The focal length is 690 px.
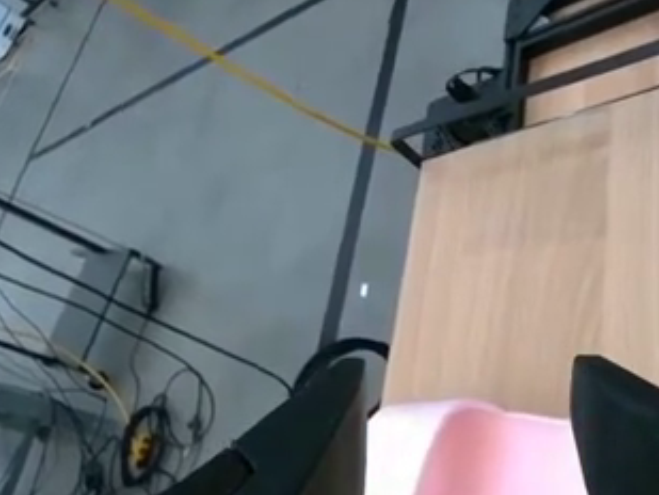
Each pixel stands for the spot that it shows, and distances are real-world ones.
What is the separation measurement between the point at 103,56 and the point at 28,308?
226.8 cm

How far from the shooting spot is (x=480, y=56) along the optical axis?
2.125 metres

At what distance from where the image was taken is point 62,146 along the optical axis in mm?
4612

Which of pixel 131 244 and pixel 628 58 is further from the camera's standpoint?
pixel 131 244

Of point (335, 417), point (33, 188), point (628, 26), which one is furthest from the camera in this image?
point (33, 188)

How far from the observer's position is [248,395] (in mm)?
2193

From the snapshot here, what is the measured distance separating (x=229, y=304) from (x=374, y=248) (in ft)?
2.197

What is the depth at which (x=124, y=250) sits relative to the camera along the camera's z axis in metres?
3.000

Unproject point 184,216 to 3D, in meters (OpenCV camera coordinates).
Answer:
(-0.609, -0.130, 3.031)

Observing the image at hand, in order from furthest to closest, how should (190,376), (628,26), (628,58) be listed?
(190,376) → (628,26) → (628,58)

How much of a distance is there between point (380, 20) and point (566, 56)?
2.083m

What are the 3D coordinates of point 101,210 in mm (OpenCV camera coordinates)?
(-1160, -190, 3689)

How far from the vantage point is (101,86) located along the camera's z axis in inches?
181.60

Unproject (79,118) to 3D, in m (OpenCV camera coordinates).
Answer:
(-1.578, -0.822, 4.600)

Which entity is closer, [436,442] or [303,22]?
[436,442]

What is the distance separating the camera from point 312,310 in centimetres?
215.3

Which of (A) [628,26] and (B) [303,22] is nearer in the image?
(A) [628,26]

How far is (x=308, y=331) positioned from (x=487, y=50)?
1030mm

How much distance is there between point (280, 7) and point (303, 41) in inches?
16.65

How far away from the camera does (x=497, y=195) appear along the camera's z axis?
45.0 cm

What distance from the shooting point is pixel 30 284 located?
10.876 ft

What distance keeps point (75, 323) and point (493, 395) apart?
2.917 metres

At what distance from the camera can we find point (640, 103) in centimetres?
39.7
